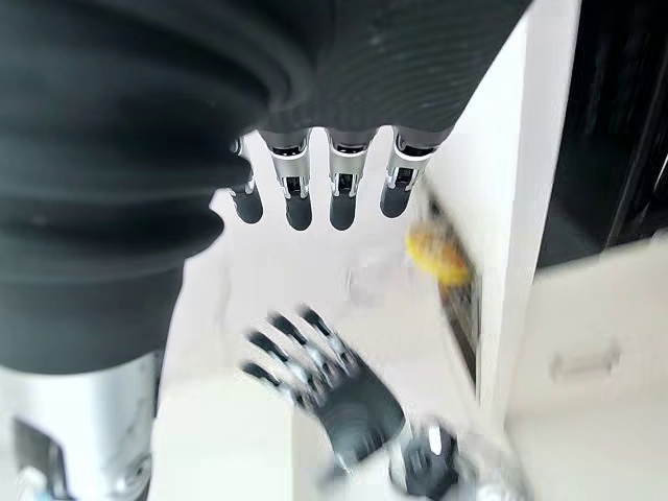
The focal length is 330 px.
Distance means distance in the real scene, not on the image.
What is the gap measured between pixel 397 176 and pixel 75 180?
0.134 metres

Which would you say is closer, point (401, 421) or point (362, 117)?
point (362, 117)

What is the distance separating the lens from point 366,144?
0.133 meters

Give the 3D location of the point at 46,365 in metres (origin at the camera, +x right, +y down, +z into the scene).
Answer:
(-0.054, 0.020, 0.066)

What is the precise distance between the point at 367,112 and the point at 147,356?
0.080 metres

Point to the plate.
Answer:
(437,256)

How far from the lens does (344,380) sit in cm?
31.1

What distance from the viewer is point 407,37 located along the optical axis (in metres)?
0.063

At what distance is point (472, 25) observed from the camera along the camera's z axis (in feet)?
0.209

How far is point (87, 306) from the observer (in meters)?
0.061

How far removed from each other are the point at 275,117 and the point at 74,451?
10.5 centimetres

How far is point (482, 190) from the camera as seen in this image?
42.1 cm

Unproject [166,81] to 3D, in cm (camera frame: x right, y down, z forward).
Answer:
(-2.2, -2.7, 4.9)

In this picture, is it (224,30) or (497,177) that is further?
(497,177)

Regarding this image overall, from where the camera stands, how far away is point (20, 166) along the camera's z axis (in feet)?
0.153

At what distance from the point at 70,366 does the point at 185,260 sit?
1.25 inches

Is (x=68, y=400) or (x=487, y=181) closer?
(x=68, y=400)

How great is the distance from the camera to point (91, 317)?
0.062 meters
